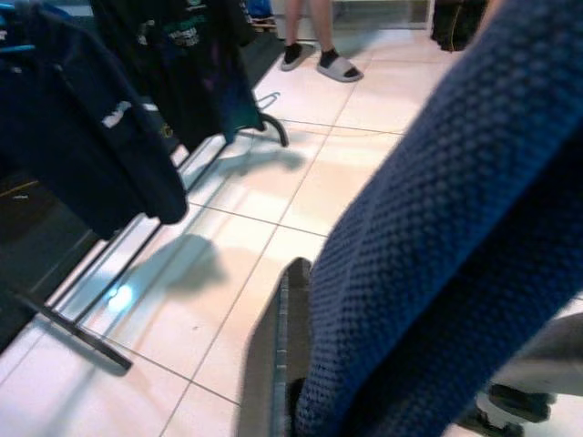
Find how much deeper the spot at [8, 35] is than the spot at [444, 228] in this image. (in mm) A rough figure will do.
593
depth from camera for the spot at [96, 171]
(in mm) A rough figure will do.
818
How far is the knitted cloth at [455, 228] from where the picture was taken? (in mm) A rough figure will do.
63
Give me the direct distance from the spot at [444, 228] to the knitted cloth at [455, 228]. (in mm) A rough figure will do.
2
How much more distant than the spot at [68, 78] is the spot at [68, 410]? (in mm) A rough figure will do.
214
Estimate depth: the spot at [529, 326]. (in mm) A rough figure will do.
68
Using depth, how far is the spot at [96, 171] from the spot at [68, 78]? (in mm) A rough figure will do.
203
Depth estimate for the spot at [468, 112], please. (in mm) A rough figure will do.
60
